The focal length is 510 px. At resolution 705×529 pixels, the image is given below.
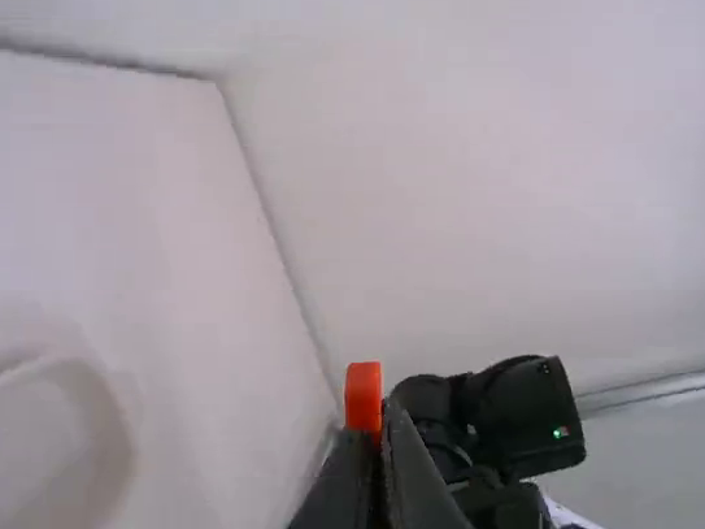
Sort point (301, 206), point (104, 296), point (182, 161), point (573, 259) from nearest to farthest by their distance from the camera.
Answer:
1. point (104, 296)
2. point (182, 161)
3. point (573, 259)
4. point (301, 206)

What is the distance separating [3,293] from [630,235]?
35.29 inches

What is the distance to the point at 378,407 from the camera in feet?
0.278

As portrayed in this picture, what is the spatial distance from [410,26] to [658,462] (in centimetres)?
92.5

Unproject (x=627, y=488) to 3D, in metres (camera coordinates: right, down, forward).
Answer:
(0.536, 0.435, 0.965)

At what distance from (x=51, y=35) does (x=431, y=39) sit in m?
0.571

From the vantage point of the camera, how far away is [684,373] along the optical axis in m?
0.890

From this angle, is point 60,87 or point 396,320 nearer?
point 60,87

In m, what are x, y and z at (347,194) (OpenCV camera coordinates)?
(-0.009, -0.132, 0.956)

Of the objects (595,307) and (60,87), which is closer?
(60,87)

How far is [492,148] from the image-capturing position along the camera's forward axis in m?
0.881

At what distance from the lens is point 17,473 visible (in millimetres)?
400

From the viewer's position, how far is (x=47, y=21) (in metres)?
0.508

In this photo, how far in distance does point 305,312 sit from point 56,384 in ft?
2.007

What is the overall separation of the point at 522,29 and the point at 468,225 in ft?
1.129

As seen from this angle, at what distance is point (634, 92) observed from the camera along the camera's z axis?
0.810 metres

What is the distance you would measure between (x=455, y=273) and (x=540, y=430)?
664mm

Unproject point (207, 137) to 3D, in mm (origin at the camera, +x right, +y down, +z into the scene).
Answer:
(-242, -213, 851)

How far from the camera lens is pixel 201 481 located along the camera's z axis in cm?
60.2

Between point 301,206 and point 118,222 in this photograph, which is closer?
point 118,222

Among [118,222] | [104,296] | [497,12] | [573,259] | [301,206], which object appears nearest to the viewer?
[104,296]

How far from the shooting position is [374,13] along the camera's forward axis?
861 millimetres

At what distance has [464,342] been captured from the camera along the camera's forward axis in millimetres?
982
